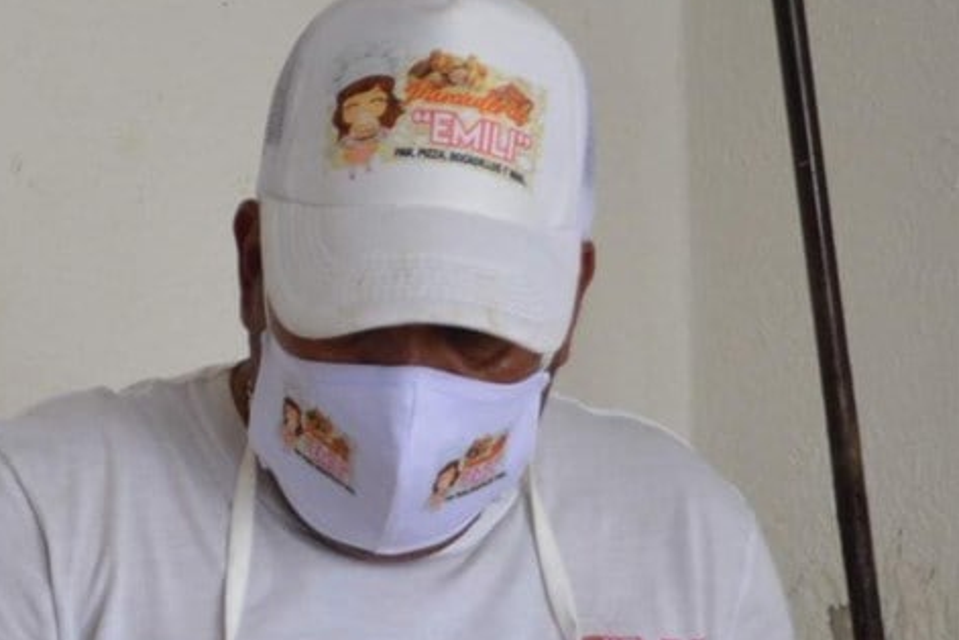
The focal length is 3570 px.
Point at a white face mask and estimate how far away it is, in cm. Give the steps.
Position in the image: (389, 447)
Opposite edges: (249, 431), (532, 457)
Size in pixels = √((532 - 249)² + (457 - 431)²) = 284 px
True size ≈ 16.6 cm
Depth = focal length × true size / size in pixels = 3570 × 16.6 / 284 = 208.7 cm
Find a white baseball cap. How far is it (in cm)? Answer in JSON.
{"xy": [428, 168], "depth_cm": 201.8}
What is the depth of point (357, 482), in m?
2.088
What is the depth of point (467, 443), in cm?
207.2
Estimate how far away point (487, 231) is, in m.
2.023
